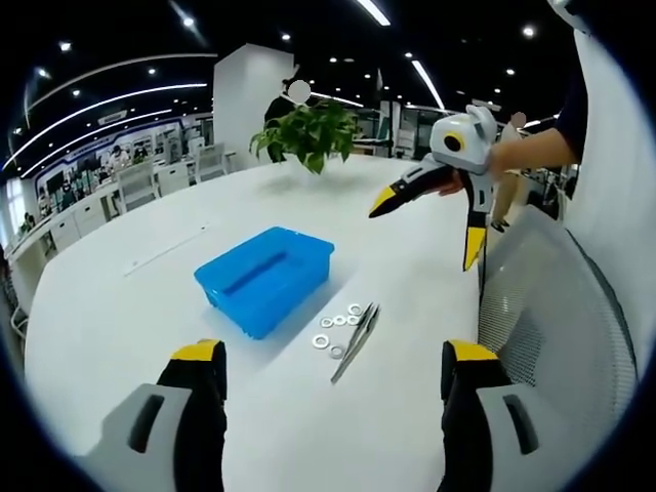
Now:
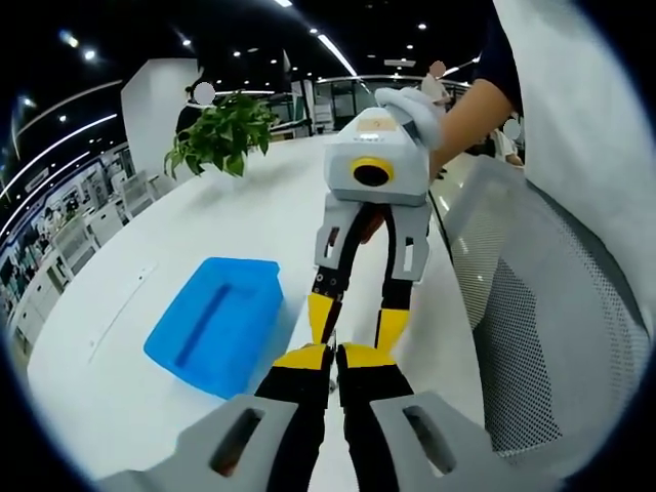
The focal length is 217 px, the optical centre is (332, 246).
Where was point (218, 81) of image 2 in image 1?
[311, 81]
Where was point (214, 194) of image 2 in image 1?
[289, 183]
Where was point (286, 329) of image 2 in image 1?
[321, 301]
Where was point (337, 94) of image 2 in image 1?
[422, 124]
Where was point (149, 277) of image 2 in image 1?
[211, 230]
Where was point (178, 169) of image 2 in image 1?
[257, 153]
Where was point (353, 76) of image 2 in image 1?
[440, 108]
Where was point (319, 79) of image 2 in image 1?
[408, 104]
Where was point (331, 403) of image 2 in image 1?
[336, 366]
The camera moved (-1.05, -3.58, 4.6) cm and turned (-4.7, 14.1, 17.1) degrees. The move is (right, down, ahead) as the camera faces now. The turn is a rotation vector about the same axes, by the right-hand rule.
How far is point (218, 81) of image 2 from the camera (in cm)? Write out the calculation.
Match in image 1: (311, 81)
Lens distortion: too large to triangulate
Depth ≈ 317.2 cm
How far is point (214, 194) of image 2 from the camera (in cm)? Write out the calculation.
Match in image 1: (289, 183)
Lens distortion: too large to triangulate
Depth ≈ 69.1 cm
